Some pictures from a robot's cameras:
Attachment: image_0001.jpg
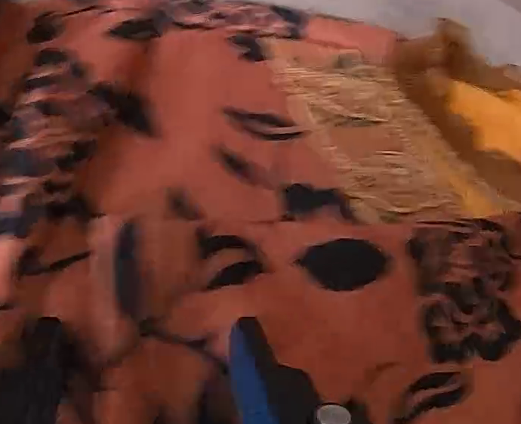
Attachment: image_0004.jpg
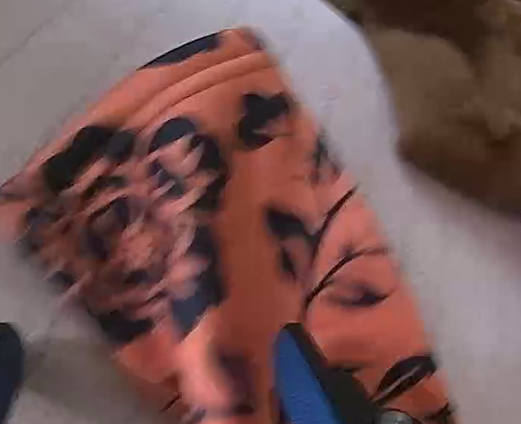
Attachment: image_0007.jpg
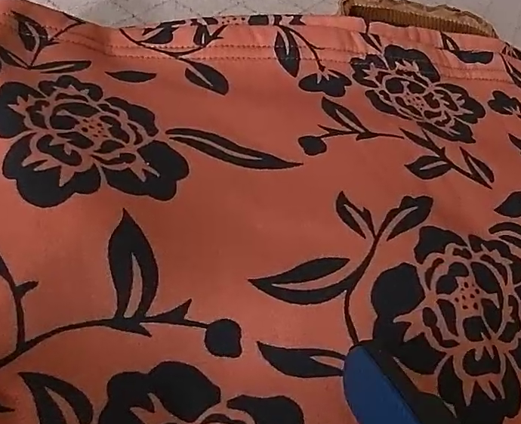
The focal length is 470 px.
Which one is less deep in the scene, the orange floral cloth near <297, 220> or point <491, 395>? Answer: point <491, 395>
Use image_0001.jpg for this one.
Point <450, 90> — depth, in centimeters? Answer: 22.9
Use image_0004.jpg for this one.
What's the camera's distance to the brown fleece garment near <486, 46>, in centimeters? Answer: 26.2
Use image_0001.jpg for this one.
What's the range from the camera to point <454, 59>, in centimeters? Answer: 24.0
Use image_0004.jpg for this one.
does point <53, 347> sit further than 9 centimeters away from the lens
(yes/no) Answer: Yes.
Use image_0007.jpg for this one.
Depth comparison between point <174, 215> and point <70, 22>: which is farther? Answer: point <70, 22>
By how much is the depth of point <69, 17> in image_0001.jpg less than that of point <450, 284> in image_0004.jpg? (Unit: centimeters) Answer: 6.1
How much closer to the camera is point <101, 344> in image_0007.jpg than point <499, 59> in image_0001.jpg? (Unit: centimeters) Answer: 23.7
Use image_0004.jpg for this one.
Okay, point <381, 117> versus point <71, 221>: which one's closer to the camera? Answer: point <71, 221>
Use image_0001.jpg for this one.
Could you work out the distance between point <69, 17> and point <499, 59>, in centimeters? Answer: 35.0
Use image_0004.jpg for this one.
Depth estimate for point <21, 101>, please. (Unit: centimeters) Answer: 14.3
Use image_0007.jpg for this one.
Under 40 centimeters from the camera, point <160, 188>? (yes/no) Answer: Yes.
